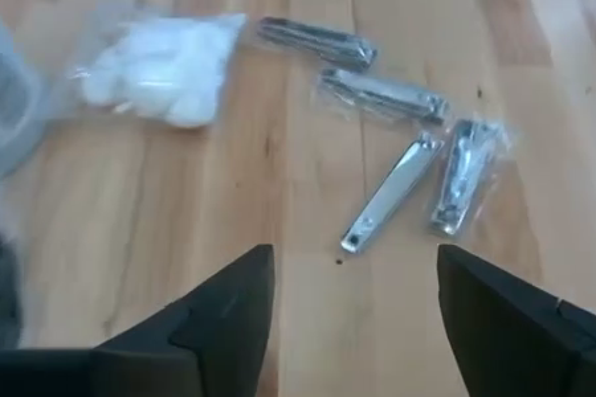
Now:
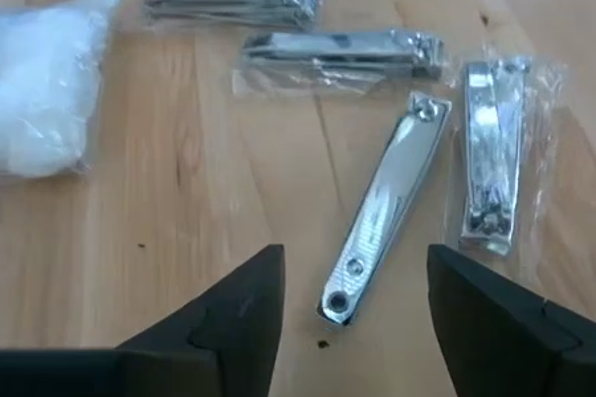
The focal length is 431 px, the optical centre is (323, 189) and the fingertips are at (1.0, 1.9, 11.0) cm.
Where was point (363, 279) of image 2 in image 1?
[371, 230]
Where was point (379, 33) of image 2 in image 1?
[410, 88]
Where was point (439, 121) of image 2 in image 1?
[434, 151]
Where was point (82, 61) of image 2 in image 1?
[222, 60]
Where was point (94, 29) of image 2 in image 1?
[229, 40]
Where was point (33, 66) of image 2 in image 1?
[193, 58]
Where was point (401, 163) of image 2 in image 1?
[407, 170]
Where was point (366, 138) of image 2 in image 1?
[387, 151]
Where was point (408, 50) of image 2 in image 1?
[425, 104]
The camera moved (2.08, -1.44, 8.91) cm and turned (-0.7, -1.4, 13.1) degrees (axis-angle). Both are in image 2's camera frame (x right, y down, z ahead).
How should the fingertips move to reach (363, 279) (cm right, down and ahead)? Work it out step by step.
Same point in image 1: (371, 230)
Lens distortion: small
Without the rotation = (371, 230) rotated by (0.7, 1.4, -13.1) degrees = (389, 212)
Shift in y = 212 − 279 = -67 px
Pixels from centre = 212 − 189 = 23 px
Depth = (focal length × move down − pixels from centre × move ahead) / shift = (431 × (-1.44) − 23 × 8.91) / (-67) = (-620.64 − 204.93) / (-67) = -825.57 / (-67) = 12.3 cm
Right of the camera = (x − centre x) × depth / focal length = (363 − 323) × 12.3 / 431 = 1.1 cm
Down from the camera = (y − centre y) × depth / focal length = (279 − 189) × 12.3 / 431 = 2.6 cm
Offset = (right, down, depth) − fingertips = (1.1, 2.6, 12.3) − (1.0, 1.9, 11.0) = (0.1, 0.7, 1.3) cm
Between the fingers? maybe
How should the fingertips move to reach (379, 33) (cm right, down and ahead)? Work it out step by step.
Same point in image 1: (410, 88)
Lens distortion: small
Without the rotation = (410, 88) rotated by (0.7, 1.4, -13.1) degrees = (395, 64)
Shift in y = 64 − 33 = 31 px
Pixels from centre = 64 − 189 = -125 px
Depth = (focal length × move down − pixels from centre × move ahead) / shift = (431 × (-1.44) − (-125) × 8.91) / 31 = (-620.64 − (-1113.75)) / 31 = 493.11 / 31 = 15.9 cm
Right of the camera = (x − centre x) × depth / focal length = (379 − 323) × 15.9 / 431 = 2.1 cm
Down from the camera = (y − centre y) × depth / focal length = (33 − 189) × 15.9 / 431 = -5.8 cm
Offset = (right, down, depth) − fingertips = (2.1, -5.8, 15.9) − (1.0, 1.9, 11.0) = (1.1, -7.7, 4.9) cm
Between the fingers? no
